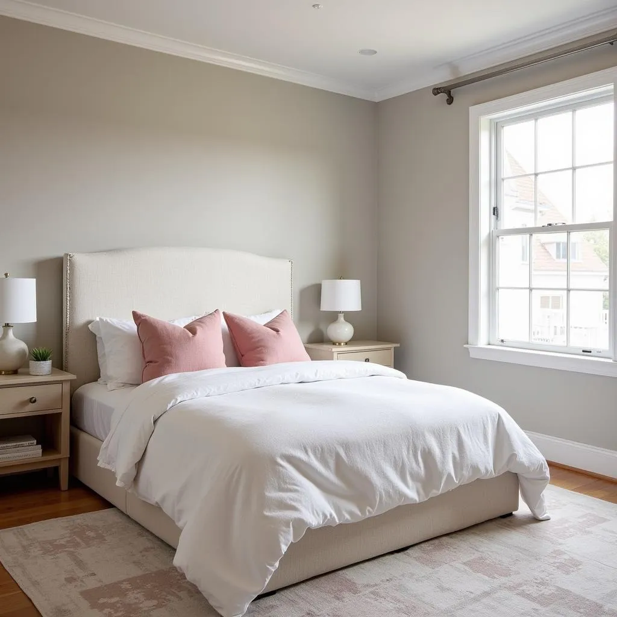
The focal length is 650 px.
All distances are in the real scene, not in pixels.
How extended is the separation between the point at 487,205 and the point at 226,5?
218 cm

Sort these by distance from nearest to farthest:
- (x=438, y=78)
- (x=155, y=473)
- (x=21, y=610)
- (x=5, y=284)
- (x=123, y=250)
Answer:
(x=21, y=610)
(x=155, y=473)
(x=5, y=284)
(x=123, y=250)
(x=438, y=78)

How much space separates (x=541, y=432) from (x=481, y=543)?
1604mm

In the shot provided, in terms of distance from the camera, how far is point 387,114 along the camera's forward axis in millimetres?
5297

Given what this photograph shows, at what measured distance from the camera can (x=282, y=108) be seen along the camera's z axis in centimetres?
484

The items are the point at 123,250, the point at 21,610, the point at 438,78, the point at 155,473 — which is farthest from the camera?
the point at 438,78

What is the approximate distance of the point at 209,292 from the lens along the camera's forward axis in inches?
171

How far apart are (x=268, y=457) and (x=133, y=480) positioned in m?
0.88

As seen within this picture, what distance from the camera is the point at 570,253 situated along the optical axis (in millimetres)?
4090

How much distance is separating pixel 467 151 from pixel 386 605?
3297 mm

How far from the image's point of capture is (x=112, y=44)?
4035 mm

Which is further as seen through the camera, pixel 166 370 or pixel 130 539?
pixel 166 370

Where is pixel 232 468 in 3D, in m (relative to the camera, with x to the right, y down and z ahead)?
(-0.27, 0.56, 2.27)

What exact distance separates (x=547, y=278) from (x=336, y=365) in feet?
5.32

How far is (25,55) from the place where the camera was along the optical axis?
3.73 metres

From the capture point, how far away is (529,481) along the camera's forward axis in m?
3.08

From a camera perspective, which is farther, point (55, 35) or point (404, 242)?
point (404, 242)

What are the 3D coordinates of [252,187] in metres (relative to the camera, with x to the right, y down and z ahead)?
(-0.41, -0.88, 4.70)

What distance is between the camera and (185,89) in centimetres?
436

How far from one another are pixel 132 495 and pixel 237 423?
82 cm

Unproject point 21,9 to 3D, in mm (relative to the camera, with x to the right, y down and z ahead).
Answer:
(-1626, -1694, 3658)

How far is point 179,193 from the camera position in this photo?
4.36m

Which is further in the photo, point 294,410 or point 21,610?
point 294,410
